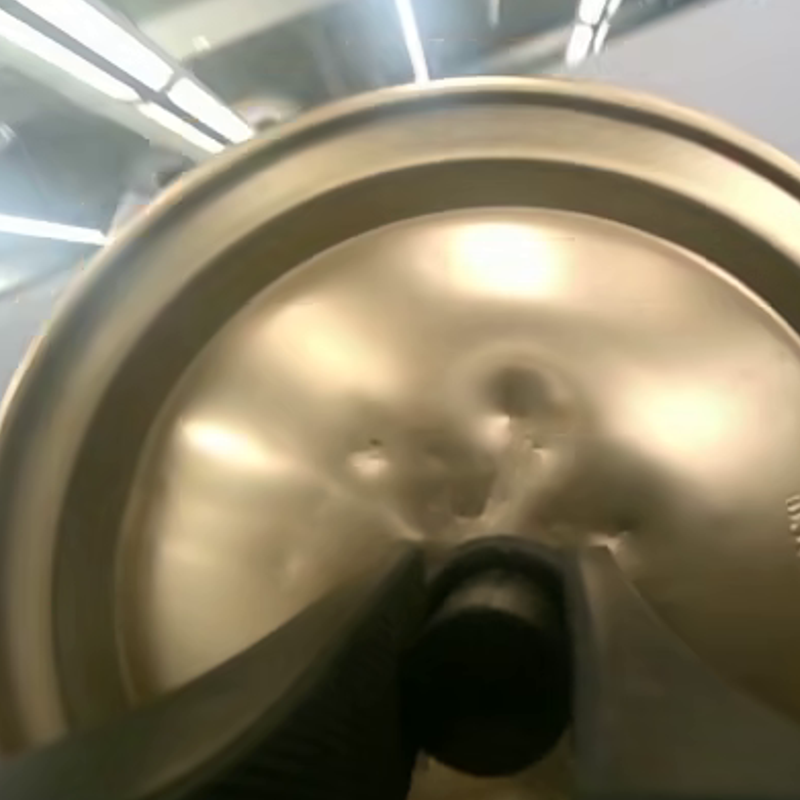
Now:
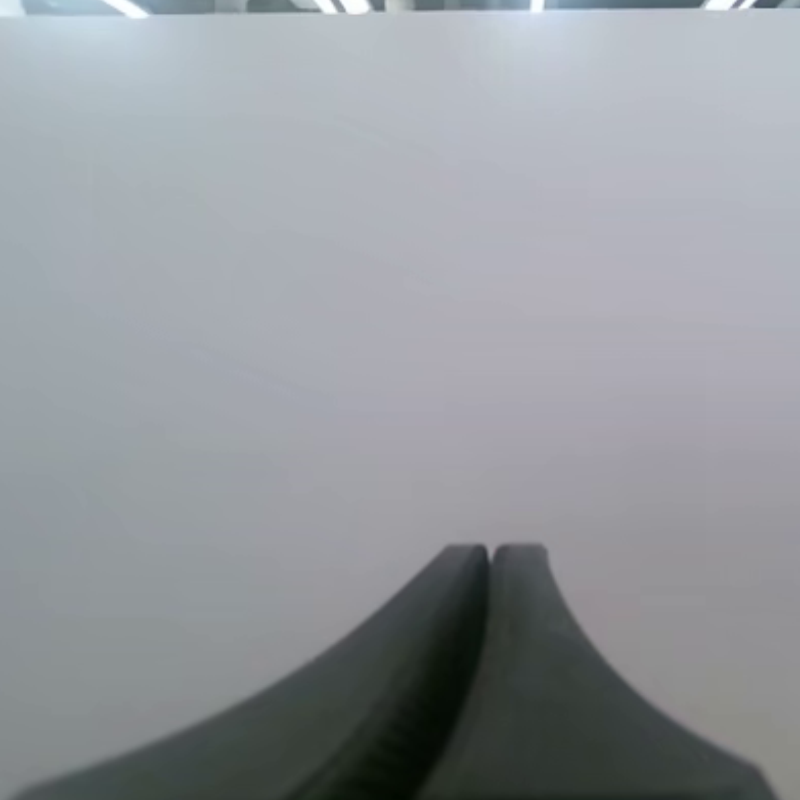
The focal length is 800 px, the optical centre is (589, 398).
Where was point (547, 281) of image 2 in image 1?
hidden
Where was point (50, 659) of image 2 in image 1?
out of view
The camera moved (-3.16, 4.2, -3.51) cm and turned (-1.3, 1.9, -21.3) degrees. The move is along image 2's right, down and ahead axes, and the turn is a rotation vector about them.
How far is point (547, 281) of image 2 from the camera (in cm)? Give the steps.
Match in image 1: hidden, so can't triangulate
Estimated depth ≈ 51.0 cm
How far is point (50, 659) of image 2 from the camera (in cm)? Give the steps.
Match in image 1: out of view, so can't triangulate
Estimated depth ≈ 52.7 cm
